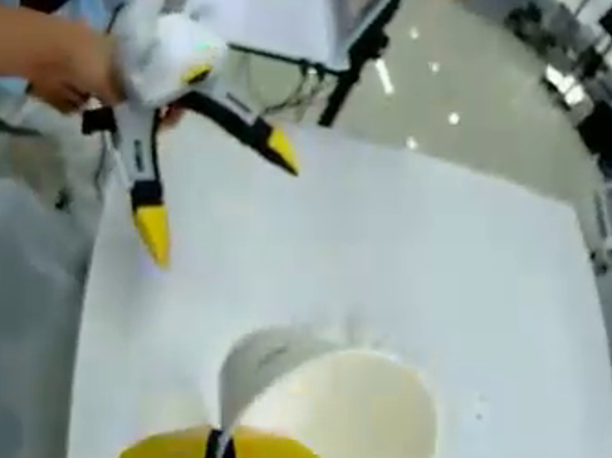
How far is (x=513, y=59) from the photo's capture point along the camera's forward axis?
3912mm

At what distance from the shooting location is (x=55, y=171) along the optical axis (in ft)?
3.867

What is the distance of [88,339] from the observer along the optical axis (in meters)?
0.391

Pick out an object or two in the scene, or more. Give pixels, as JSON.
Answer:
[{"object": "raised white paper cup", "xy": [334, 413]}]

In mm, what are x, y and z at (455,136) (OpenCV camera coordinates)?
(1101, -662, 2621)

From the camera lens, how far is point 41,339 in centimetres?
36.6

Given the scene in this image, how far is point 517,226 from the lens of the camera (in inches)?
31.75

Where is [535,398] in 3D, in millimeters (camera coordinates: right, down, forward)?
(469, 306, 609)

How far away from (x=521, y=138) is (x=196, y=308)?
3.470m

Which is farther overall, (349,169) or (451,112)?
(451,112)

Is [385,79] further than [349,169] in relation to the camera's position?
Yes

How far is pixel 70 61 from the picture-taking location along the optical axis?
0.269 meters

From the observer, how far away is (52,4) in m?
0.660

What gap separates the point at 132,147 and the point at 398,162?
0.557 m

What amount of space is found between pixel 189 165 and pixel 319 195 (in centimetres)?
20.7

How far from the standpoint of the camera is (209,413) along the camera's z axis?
1.334 feet

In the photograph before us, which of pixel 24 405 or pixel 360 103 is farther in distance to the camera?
pixel 360 103

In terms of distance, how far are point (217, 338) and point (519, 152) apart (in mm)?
3243
